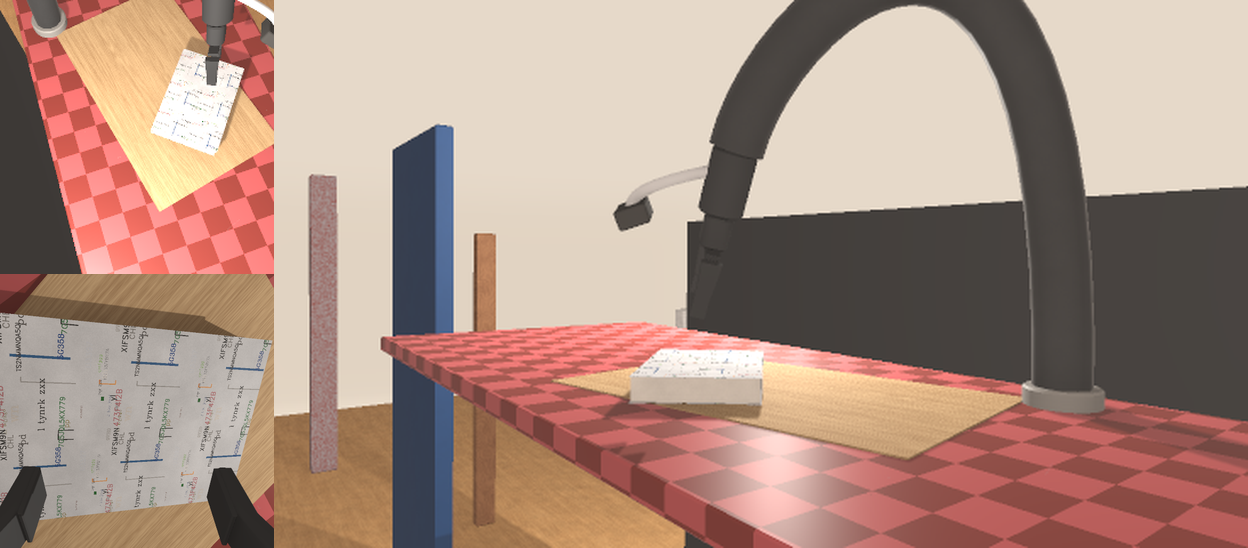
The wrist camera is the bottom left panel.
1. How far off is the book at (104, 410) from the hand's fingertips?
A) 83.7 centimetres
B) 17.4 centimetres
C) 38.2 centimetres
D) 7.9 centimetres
D
